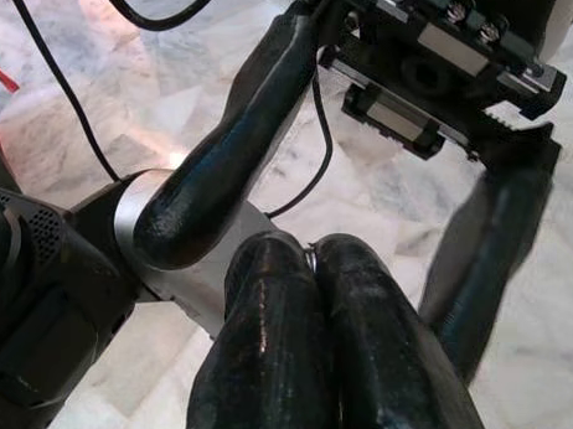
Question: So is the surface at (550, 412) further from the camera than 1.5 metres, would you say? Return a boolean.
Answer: False

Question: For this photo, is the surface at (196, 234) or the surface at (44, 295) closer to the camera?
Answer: The surface at (196, 234)

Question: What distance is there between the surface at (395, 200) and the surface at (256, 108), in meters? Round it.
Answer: 1.04 metres

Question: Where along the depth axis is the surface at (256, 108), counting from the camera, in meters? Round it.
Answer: 0.12 metres

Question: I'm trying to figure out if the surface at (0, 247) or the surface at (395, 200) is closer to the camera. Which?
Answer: The surface at (0, 247)

